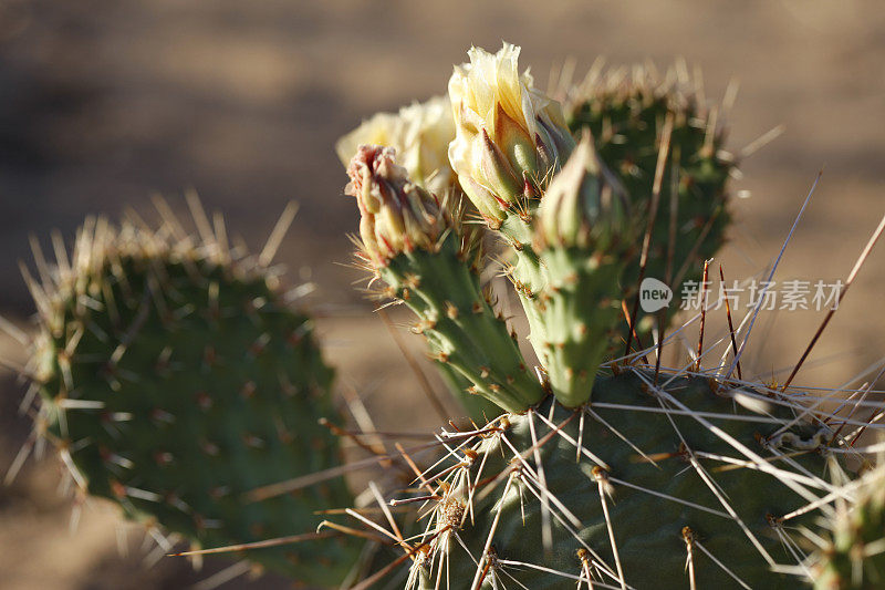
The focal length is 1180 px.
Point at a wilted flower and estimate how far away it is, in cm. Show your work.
Pixel: (502, 130)
Edge pixels: (493, 54), (505, 216)
Apparent size = √((505 − 493)² + (216 − 54)²) = 162 px
Real size ≈ 3.7 cm
Depth = focal length × real size ÷ apparent size = 1180 × 3.7 ÷ 162 = 27.0 cm
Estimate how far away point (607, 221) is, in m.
0.240
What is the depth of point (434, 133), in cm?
33.0
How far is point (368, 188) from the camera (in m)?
0.258
